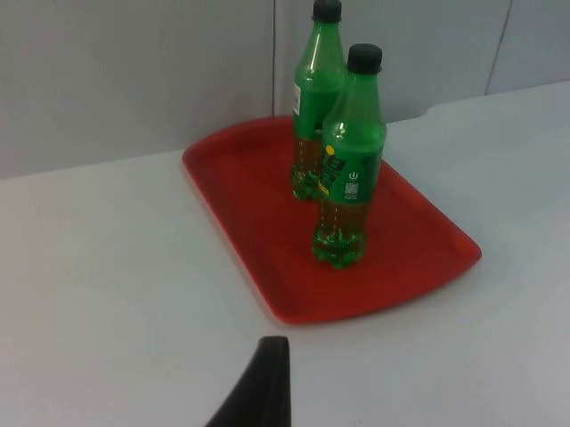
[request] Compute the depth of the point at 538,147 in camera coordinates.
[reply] 32.7 in
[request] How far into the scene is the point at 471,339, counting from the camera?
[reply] 21.1 in
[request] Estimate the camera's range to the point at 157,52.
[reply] 26.7 in
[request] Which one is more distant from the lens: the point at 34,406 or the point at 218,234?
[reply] The point at 218,234
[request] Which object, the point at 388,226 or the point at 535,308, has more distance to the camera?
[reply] The point at 388,226
